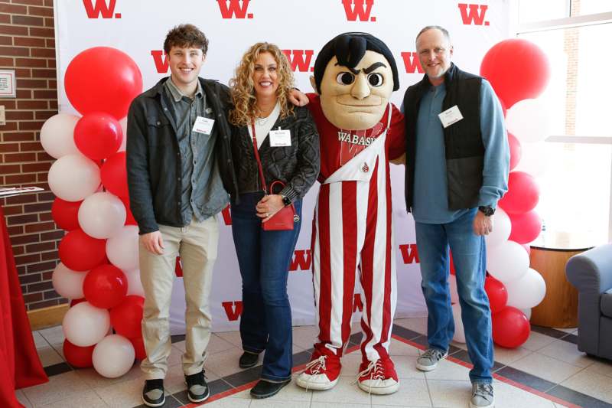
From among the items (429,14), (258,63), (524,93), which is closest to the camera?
(258,63)

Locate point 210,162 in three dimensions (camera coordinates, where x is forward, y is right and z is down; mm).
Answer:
(2469, -422, -183)

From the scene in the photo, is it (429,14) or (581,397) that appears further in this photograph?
(429,14)

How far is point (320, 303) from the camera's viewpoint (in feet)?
8.77

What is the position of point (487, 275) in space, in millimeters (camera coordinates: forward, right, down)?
(3246, 1058, 414)

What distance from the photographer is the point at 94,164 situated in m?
2.72

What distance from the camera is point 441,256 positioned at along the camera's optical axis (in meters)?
2.80

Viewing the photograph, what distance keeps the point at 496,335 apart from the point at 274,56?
6.48 ft

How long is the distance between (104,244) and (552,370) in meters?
2.39

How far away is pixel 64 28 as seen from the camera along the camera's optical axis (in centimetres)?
303

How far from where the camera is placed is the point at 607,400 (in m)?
2.58

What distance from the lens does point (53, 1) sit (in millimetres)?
3172

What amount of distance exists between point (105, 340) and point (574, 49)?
465cm

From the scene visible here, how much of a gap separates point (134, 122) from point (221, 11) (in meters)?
1.27

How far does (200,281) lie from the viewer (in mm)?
2516

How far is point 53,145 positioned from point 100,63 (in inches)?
18.7

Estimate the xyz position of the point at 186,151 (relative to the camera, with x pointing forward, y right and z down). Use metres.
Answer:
(2.36, -0.51, -0.22)

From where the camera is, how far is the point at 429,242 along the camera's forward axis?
9.02 feet

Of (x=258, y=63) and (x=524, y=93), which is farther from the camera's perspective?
(x=524, y=93)

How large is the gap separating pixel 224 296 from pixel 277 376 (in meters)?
1.00

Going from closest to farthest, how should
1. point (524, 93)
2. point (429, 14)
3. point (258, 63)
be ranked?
point (258, 63) → point (524, 93) → point (429, 14)

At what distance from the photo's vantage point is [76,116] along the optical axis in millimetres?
2740

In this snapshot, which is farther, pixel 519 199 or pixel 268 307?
pixel 519 199
